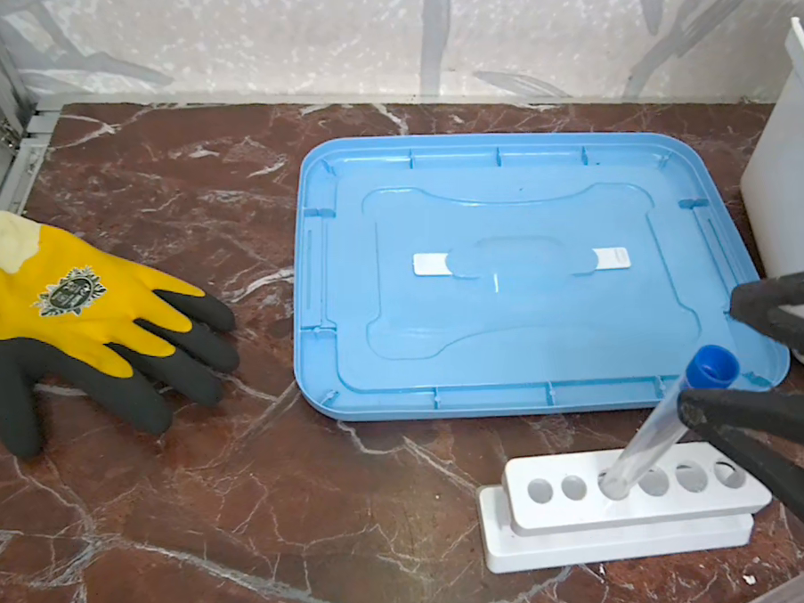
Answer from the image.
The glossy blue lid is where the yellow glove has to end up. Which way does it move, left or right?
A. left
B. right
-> B.
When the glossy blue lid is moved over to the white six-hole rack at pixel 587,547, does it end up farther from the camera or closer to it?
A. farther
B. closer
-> B.
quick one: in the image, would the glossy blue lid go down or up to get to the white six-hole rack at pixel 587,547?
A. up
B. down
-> B.
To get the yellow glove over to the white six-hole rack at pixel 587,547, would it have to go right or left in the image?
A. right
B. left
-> A.
